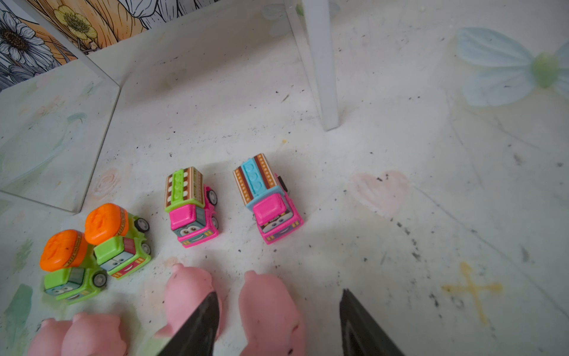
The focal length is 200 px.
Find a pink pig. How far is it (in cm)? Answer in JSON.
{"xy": [271, 316], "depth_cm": 10.4}
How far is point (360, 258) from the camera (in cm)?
12.4
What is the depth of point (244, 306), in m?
0.110
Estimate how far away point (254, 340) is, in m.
0.101
